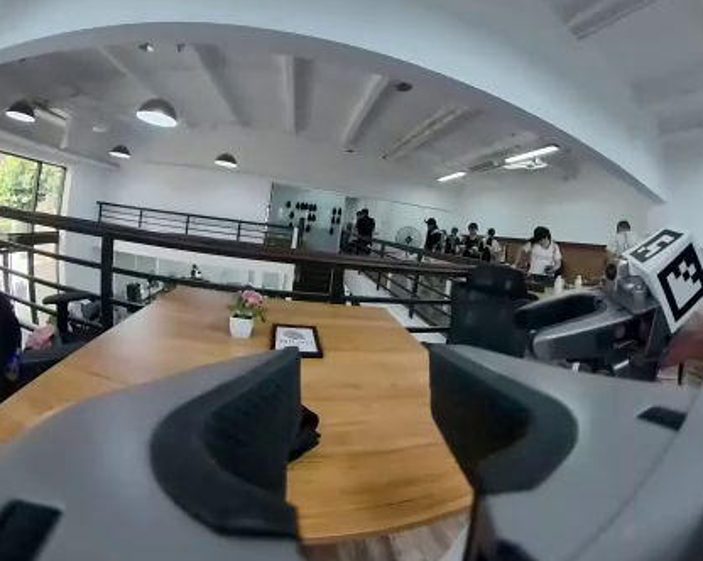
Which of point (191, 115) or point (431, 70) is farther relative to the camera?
point (191, 115)

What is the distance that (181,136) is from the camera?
15.762 feet

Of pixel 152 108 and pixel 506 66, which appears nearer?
pixel 506 66

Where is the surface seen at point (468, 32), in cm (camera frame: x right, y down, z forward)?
(79.2, -161.7, 108.1)

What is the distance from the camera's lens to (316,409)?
531 mm

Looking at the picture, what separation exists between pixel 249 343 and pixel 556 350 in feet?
2.481

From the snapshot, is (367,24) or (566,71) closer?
(367,24)

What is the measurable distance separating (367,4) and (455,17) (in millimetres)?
636

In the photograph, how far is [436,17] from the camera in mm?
1022

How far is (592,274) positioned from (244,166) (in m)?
7.660

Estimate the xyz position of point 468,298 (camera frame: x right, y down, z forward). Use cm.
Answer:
(68.6, 12.3, 142.7)

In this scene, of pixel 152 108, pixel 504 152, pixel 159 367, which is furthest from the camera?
pixel 504 152

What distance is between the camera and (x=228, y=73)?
3.300 m

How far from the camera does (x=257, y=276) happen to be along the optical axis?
641.0 cm

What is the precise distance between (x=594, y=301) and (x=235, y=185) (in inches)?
256.64

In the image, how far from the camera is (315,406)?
21.34 inches

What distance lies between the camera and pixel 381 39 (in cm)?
102.0

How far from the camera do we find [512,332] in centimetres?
127.4

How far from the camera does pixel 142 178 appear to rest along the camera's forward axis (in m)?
5.009

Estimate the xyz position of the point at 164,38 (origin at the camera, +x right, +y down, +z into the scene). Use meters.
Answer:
(-1.186, -1.380, 0.893)

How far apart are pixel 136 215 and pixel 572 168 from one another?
10470mm

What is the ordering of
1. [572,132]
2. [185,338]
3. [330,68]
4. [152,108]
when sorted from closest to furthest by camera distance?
[185,338] → [572,132] → [152,108] → [330,68]

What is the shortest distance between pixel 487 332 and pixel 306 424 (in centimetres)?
123.2
